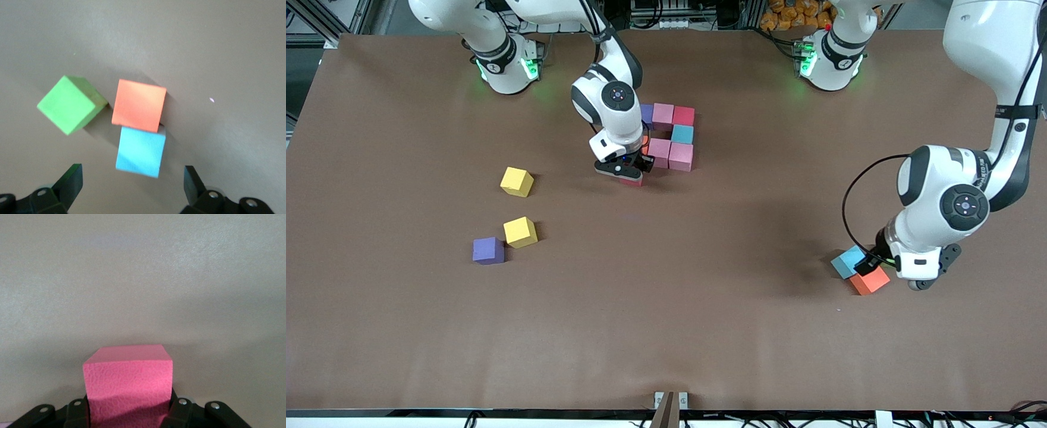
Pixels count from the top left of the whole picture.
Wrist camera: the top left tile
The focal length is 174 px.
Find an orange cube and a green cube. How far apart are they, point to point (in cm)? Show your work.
Orange cube: at (139, 105), depth: about 22.6 cm
Green cube: at (71, 104), depth: about 23.2 cm
Offset in the image plane: about 9.1 cm
Depth offset = 23.2 - 22.6 = 0.6 cm
Straight-line distance = sqrt(offset in the image plane^2 + depth offset^2) = sqrt(9.1^2 + 0.6^2) = 9.1 cm
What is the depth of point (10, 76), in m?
0.297
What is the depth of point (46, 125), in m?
0.302
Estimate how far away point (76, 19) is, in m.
0.278
